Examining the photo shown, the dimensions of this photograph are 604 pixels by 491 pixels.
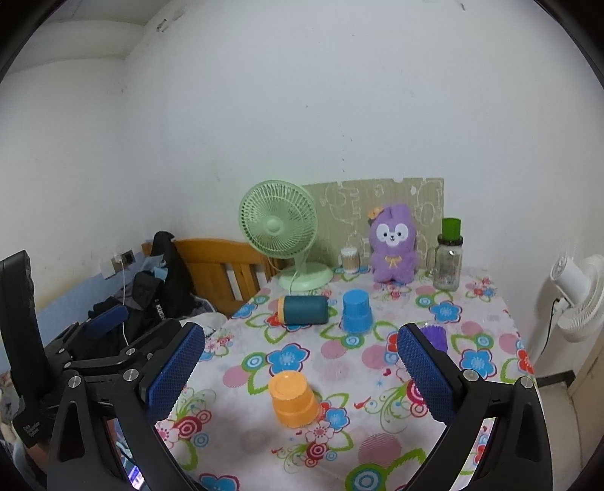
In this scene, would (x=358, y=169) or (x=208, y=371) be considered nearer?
(x=208, y=371)

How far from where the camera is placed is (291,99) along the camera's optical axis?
626mm

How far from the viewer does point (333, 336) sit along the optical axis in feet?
1.554

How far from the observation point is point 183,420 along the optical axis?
0.974 feet

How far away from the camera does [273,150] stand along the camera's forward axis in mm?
722

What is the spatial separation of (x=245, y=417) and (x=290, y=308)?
10.35 inches

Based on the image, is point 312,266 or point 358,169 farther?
point 312,266

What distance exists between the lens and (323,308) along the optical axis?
0.509 m

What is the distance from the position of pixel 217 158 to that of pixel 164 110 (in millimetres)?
460

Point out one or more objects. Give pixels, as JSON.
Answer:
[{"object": "purple cup", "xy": [434, 337]}]

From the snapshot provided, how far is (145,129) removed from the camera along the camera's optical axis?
2.924ft

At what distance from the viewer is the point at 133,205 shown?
1.147 meters

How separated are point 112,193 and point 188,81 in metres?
1.025

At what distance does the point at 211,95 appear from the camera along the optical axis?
0.709 meters

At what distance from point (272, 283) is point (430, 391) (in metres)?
0.710

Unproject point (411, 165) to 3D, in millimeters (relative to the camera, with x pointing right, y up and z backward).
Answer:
(323, 271, -581)

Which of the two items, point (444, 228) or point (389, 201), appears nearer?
point (444, 228)

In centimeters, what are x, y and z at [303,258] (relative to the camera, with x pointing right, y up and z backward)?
(0.9, 0.0, -72.2)
